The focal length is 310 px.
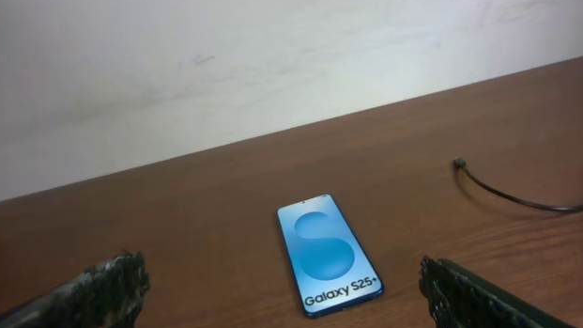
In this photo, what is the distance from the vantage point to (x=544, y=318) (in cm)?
6.2

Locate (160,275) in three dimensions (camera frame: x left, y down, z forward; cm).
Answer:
(14.9, 12.7, 34.3)

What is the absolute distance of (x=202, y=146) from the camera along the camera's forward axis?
618 mm

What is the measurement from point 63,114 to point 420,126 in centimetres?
64.1

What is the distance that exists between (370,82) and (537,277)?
447 millimetres

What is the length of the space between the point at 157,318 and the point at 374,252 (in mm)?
226

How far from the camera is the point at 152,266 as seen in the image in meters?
0.359

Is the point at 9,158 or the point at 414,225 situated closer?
the point at 414,225

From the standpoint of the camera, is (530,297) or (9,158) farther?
(9,158)

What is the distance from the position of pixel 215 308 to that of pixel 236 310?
0.073ft

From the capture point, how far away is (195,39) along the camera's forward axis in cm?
52.7

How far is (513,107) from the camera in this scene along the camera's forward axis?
527mm

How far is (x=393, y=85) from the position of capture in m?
0.628

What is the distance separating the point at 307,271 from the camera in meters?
0.301

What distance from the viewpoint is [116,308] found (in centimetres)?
8.2

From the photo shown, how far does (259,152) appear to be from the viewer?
0.565 meters

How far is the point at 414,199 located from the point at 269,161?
249 millimetres

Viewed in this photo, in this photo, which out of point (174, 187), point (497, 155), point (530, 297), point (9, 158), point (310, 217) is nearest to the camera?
point (530, 297)

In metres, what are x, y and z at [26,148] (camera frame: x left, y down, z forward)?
(0.497, -0.030, 0.565)

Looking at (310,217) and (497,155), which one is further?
(497,155)

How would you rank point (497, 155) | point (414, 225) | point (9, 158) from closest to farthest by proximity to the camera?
point (414, 225), point (497, 155), point (9, 158)

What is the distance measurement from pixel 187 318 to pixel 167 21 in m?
0.458

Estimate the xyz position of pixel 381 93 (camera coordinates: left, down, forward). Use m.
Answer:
(-0.187, -0.146, 0.632)
